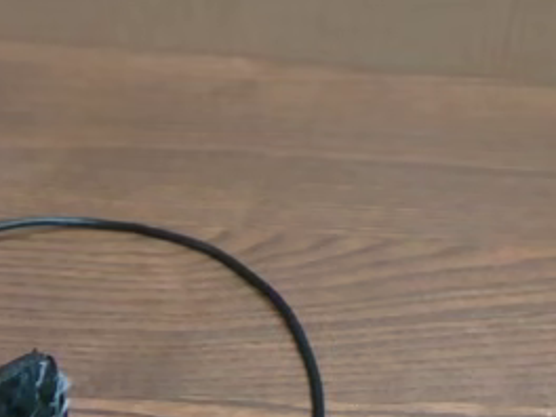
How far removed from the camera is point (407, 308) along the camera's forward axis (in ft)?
1.17

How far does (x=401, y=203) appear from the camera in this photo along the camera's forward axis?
43.5 centimetres

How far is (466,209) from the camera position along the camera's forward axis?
429 mm

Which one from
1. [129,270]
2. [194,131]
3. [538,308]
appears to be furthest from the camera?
[194,131]

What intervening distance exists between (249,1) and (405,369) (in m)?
0.38

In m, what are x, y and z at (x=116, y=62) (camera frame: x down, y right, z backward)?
(-0.124, -0.132, -0.600)

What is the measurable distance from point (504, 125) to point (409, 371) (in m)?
0.28

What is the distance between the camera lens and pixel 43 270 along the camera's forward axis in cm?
38.0

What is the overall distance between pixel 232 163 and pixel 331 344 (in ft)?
0.57

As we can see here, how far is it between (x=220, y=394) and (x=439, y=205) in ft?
0.64

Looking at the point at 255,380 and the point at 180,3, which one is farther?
the point at 180,3

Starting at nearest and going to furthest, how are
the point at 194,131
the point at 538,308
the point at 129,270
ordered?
the point at 538,308, the point at 129,270, the point at 194,131

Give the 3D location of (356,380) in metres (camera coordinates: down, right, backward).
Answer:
(0.078, 0.037, -0.317)

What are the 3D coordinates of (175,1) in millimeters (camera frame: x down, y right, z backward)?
(-179, -85, -601)

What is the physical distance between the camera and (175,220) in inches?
16.42

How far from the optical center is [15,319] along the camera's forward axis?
351 millimetres

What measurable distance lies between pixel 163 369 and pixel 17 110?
0.28 metres

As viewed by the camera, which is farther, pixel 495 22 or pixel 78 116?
pixel 495 22

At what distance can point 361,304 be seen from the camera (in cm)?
35.9

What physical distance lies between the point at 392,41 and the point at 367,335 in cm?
34.1

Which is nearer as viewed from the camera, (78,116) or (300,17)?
(78,116)

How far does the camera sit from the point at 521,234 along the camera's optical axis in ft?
1.34

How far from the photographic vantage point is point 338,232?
409 mm
